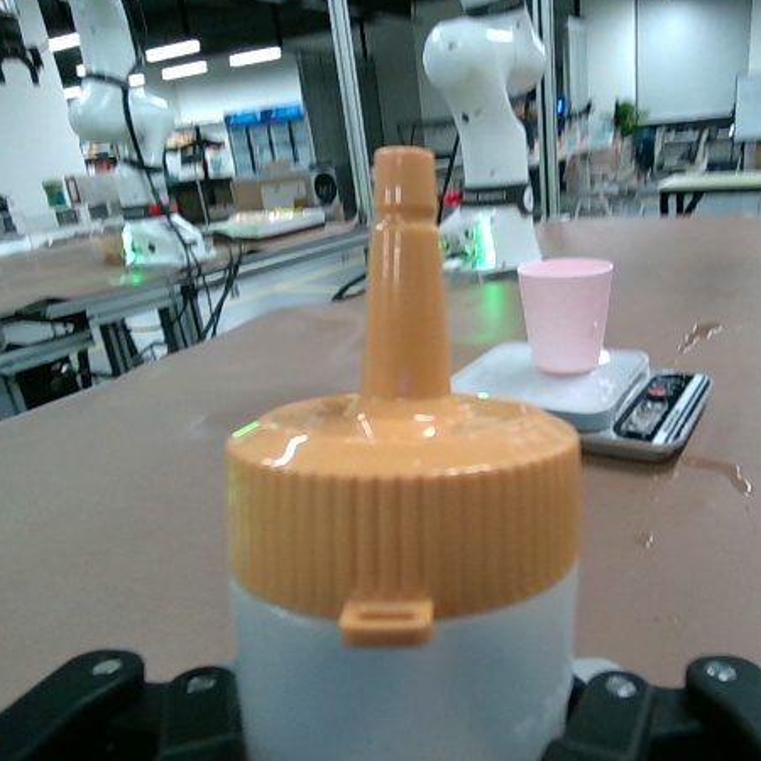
To push the bottle located at <401, 509> away from the cup, should I put my hand on the right or left side of the bottle located at <401, 509>, as seen from the camera? Format: JSON
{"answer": "right"}
If the cup were pushed sideways until it fit snugly against the bottle located at <401, 509>, which way would it travel in the photo, left or right? Format: JSON
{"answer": "left"}
Sliding a ruler held flat across the picture from its top edge downward, which of the bottle located at <401, 509> or the cup does the ruler reach first? Format: JSON
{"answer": "the cup"}
Would a camera move just long enough to touch the cup be too short to touch the bottle located at <401, 509>? Format: JSON
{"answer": "no"}
If the cup were picked up and set down right beside the bottle located at <401, 509>, would it have moved mostly away from the camera or toward the camera? Format: JSON
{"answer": "toward the camera"}
